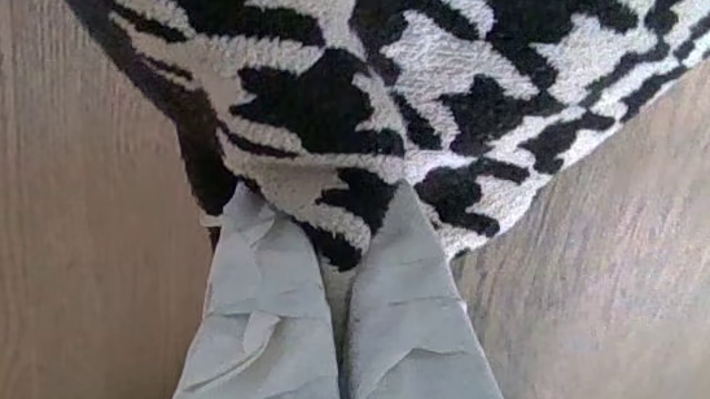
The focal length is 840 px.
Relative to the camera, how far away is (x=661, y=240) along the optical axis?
2.629 feet

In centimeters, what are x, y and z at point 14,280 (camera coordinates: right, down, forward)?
(-16.8, 4.0, 39.8)

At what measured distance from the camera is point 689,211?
0.80m

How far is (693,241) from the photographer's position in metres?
0.84

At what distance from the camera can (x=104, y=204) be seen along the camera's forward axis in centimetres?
40.6

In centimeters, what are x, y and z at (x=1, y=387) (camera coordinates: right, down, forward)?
(-19.0, 10.2, 43.1)

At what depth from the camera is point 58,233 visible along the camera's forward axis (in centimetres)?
39.9

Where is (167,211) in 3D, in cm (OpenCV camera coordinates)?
(-9.9, 0.6, 43.6)

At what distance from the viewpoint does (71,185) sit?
0.39 metres

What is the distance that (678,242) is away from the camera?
0.82 metres

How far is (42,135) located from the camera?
36.5 centimetres

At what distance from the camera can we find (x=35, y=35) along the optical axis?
0.34 m
